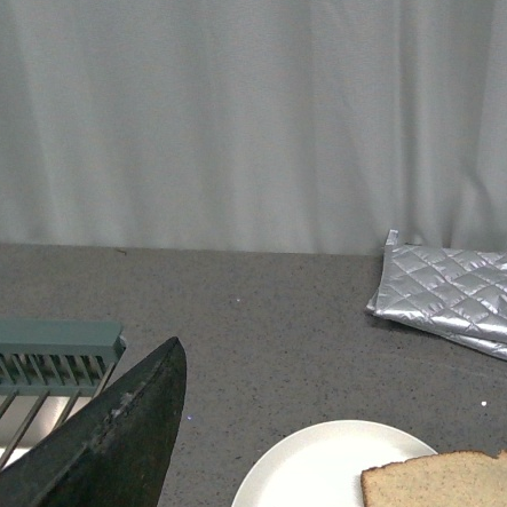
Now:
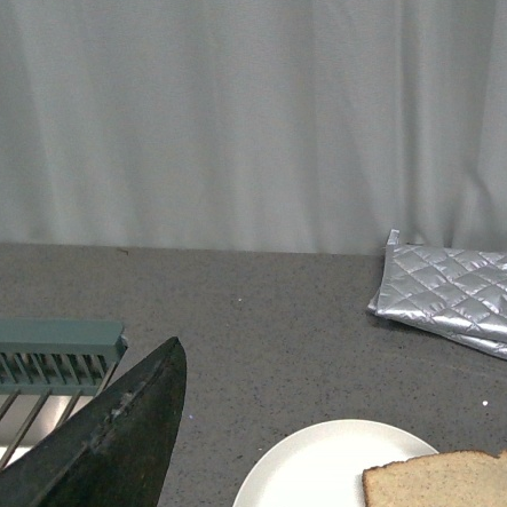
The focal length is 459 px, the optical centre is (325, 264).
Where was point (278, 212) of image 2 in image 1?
[277, 212]
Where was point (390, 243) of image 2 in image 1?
[389, 243]
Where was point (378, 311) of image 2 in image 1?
[376, 312]
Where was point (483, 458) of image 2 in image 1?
[482, 458]
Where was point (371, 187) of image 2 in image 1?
[369, 187]
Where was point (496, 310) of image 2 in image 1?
[494, 310]
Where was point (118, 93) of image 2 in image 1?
[116, 93]
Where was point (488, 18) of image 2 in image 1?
[486, 18]
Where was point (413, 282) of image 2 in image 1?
[412, 282]
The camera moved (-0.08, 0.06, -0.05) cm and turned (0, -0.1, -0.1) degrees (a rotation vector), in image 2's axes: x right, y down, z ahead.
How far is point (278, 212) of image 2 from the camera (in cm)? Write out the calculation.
Same point in image 1: (277, 212)
Lens distortion: small
Corrected for the turn = (277, 212) rotated by (0, 0.1, 0.1) degrees = (278, 212)
Parallax in x = 278 − 278 = 0 px, too small to triangulate
Depth ≈ 61.7 cm
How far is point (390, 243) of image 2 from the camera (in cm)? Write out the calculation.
Same point in image 1: (389, 243)
Lens distortion: small
Corrected for the turn = (389, 243) rotated by (0, 0.1, 0.1) degrees = (390, 243)
Parallax in x = 390 − 390 = 0 px, too small to triangulate
Depth ≈ 60.6 cm
